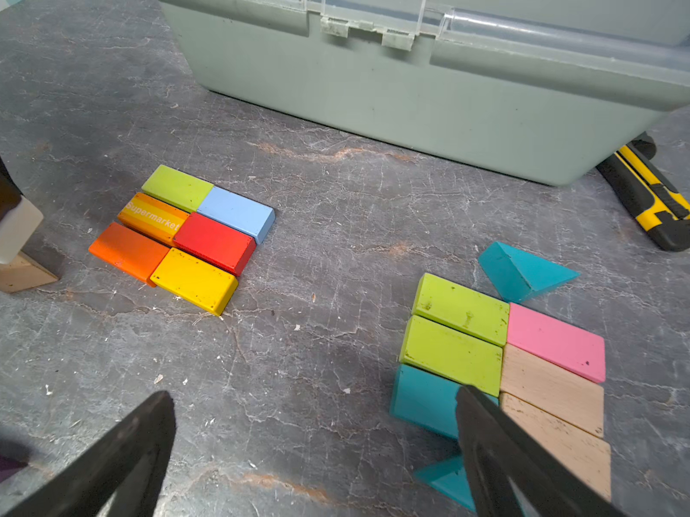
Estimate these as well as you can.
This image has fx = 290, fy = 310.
**Distance from camera: which is greater, the yellow-black utility knife at 648,194 or the teal triangle at 545,275?**
yellow-black utility knife

**What is the distance between the camera and the pink bar at 539,334? I need it in cm. Leave out the unit.**
19.6

**How much jaw opening does the plain tan block at 559,392 require? I need it in cm. Leave out the unit.**
2.9

